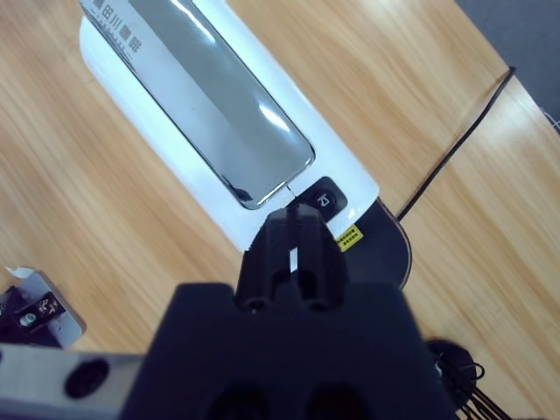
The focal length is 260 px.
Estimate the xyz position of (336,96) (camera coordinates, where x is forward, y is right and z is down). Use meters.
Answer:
(0.358, 0.068, -0.174)

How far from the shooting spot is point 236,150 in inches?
5.51

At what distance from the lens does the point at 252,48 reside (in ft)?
0.49

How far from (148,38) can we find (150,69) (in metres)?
0.02

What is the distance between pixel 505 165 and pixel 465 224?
3.90 inches

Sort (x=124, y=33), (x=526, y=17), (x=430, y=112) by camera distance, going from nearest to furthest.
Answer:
(x=124, y=33) < (x=430, y=112) < (x=526, y=17)

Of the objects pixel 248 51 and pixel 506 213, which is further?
pixel 506 213

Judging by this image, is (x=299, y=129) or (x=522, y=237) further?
(x=522, y=237)

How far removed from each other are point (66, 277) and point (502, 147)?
635 millimetres

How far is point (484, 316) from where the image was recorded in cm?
36.4

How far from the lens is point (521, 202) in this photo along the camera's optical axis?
0.36 m

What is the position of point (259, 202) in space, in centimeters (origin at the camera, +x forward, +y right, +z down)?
(14.1, -1.5, -1.1)

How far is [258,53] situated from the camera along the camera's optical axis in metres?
0.15

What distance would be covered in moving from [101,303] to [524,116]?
647 millimetres

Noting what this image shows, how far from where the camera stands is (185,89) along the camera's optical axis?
0.14 metres

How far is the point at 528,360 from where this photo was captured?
0.36 meters

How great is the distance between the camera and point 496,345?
0.36 meters

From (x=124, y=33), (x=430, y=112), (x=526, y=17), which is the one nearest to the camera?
(x=124, y=33)

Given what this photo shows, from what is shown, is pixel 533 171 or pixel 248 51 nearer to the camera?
pixel 248 51

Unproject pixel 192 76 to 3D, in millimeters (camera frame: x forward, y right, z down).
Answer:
(139, -51, -78)

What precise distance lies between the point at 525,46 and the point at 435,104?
1.30 metres

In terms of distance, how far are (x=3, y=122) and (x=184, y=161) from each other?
41.9 cm

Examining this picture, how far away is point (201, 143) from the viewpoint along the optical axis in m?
0.14
